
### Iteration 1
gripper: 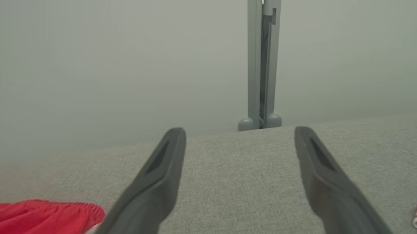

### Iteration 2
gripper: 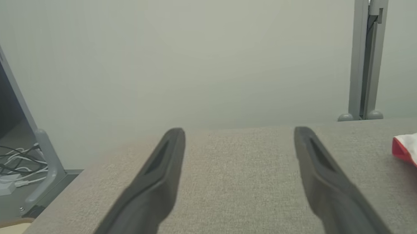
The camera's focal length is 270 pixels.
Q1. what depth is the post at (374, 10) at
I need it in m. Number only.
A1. 0.581

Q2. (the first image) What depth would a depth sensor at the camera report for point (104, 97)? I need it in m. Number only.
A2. 0.654

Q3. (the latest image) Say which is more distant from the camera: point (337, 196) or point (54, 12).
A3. point (54, 12)

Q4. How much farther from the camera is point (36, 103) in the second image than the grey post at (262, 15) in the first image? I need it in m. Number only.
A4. 0.328

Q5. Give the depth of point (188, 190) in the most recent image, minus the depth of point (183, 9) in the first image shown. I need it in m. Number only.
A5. -0.235

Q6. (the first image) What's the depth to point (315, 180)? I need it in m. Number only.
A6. 0.078

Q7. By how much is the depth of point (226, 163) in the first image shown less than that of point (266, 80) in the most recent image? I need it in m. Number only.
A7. 0.382

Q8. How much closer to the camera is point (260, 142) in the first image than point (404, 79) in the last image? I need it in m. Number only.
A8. 0.260

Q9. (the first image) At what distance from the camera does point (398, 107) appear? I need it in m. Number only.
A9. 0.699

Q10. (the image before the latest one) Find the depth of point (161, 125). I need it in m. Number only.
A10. 0.692

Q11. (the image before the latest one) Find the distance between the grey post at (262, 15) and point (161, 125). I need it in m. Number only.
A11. 0.351

